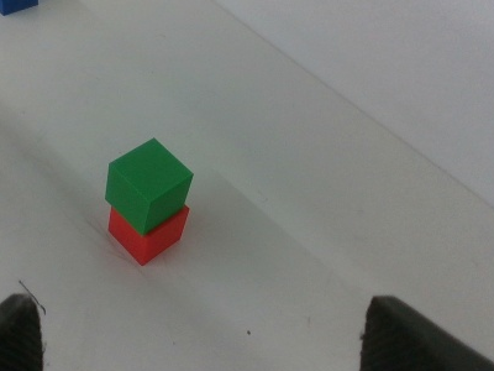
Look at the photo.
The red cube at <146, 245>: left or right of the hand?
Left

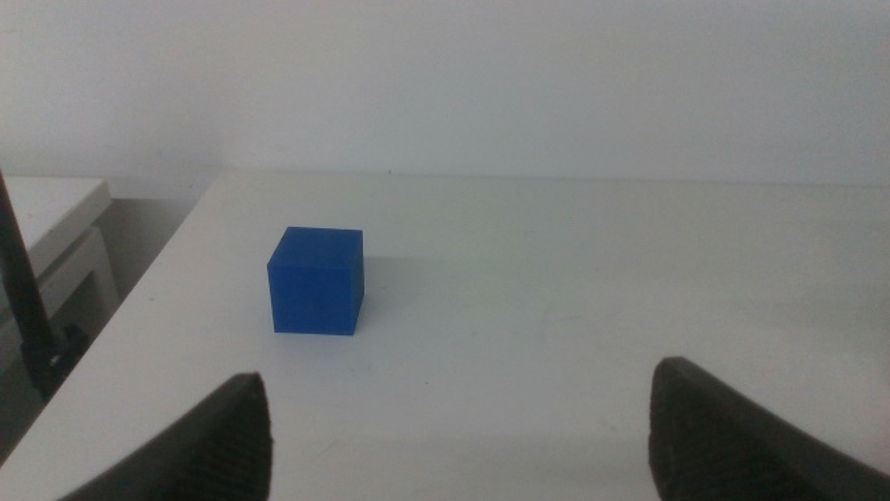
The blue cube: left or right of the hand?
Left

